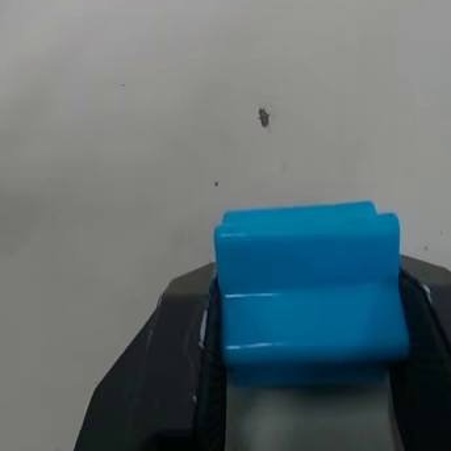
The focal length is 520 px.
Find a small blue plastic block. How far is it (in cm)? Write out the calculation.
Pixel: (308, 274)
Edge pixels: (305, 207), (317, 383)
Span in the image = √((317 - 305)² + (383 - 207)²) = 176 px
Physical span ≈ 2.9 cm
Depth = focal length · physical span / span in the image = 520 · 2.9 / 176 = 8.6 cm
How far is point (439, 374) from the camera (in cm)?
6.7
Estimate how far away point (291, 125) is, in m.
0.14
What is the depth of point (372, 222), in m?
0.08
